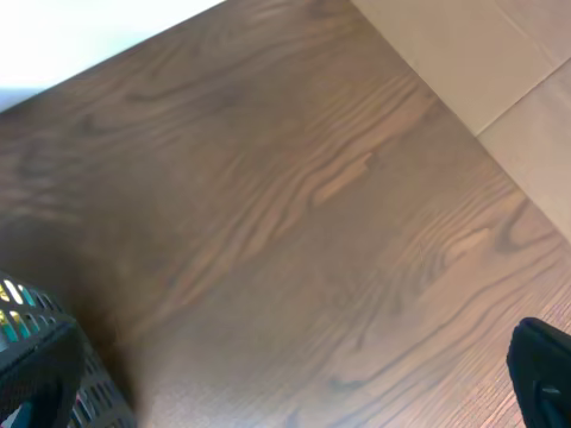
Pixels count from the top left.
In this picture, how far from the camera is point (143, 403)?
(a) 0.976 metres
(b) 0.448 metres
b
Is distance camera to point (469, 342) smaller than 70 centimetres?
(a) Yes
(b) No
a
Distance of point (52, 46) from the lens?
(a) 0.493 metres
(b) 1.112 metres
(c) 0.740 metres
a
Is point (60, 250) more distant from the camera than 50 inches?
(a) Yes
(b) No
b
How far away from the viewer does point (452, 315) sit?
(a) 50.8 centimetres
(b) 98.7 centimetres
a
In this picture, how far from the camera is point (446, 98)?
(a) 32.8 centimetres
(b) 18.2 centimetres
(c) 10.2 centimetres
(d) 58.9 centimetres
d
